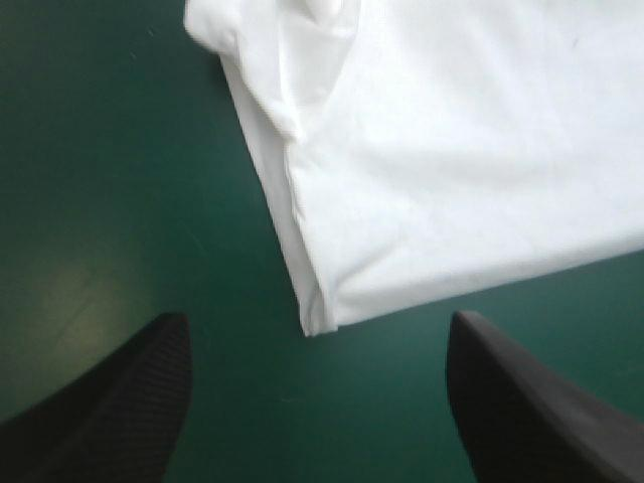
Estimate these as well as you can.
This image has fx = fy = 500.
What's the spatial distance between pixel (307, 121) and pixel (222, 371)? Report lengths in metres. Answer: 0.131 metres
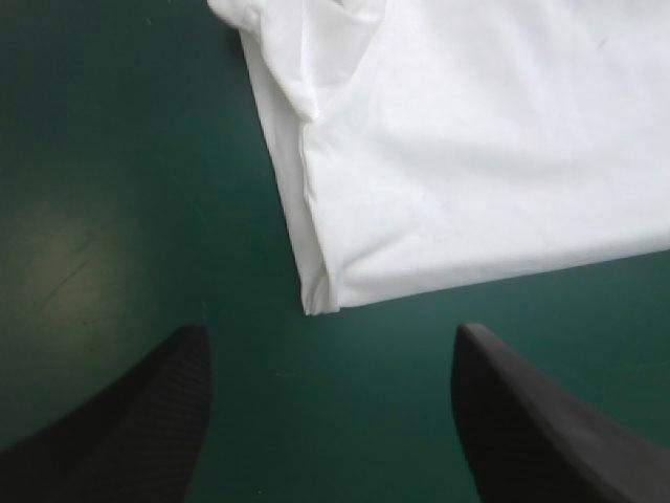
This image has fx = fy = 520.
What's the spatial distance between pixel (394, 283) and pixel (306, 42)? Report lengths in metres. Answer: 0.120 metres
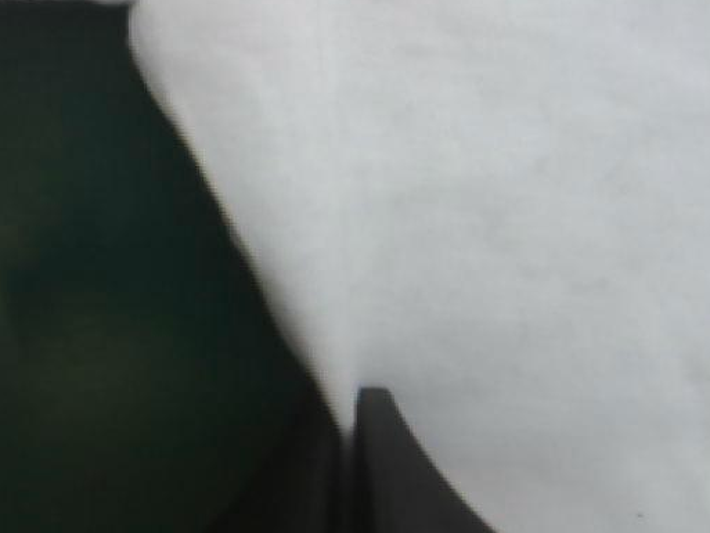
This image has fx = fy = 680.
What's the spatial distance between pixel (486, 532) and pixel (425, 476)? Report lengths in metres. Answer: 0.013 metres
